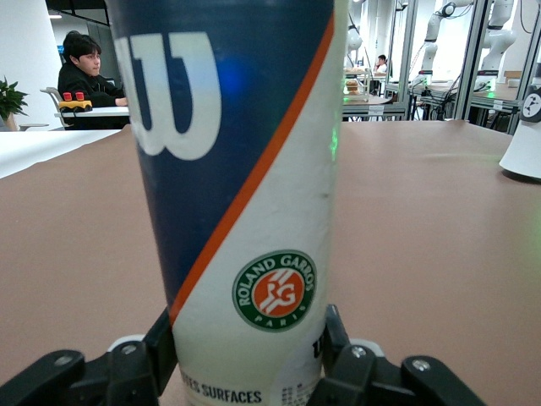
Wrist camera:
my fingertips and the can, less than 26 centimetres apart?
Yes.
